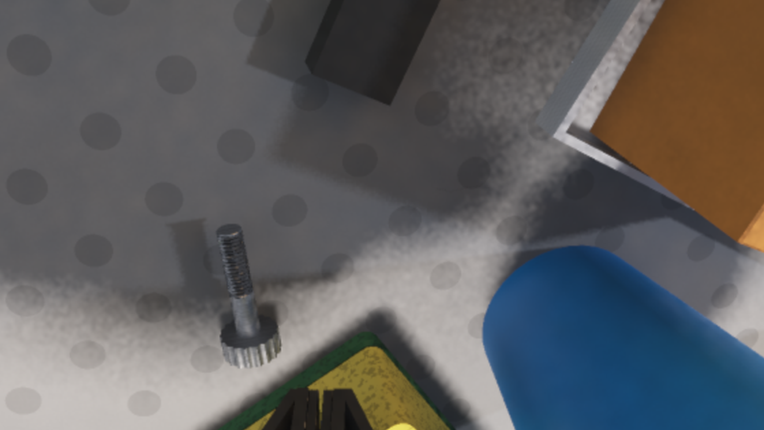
(1) I need to center on the bolt. Shift left or right?
Solution: left
(2) The block at (379, 11) right of the gripper? Answer yes or no.
Solution: yes
(3) How far apart are the fingertips and the point at (56, 356)?
Solution: approximately 73 millimeters
(4) What is the projected distance from the fingertips to the bolt along the approach direction?
Solution: approximately 29 millimeters
